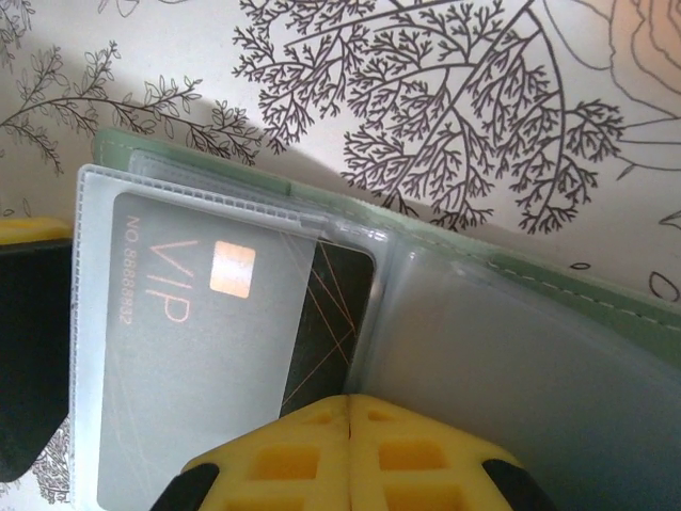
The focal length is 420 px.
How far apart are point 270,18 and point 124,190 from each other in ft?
0.159

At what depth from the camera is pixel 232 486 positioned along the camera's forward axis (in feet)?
0.191

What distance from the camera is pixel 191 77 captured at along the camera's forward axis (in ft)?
0.338

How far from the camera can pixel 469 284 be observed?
0.258 feet

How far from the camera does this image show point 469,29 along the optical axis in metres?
0.072

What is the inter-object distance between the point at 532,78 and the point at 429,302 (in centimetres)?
4.4

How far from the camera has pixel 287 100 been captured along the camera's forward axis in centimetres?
9.2

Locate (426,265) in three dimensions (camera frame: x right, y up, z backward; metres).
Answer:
(0.017, -0.002, -0.081)

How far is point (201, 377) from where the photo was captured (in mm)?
97

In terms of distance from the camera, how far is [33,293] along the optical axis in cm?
9.4

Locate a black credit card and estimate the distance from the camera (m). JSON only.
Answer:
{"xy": [335, 320], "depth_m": 0.089}

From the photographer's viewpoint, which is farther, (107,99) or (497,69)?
(107,99)

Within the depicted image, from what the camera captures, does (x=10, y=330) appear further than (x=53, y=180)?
No

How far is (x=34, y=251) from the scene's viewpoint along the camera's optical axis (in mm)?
92

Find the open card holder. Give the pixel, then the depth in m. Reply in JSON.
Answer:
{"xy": [501, 261], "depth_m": 0.076}

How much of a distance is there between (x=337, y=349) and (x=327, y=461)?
0.029m

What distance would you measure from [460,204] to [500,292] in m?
0.018

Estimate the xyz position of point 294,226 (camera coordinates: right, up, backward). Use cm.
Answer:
(-1.0, 0.6, -8.6)

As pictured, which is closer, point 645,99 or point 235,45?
point 645,99
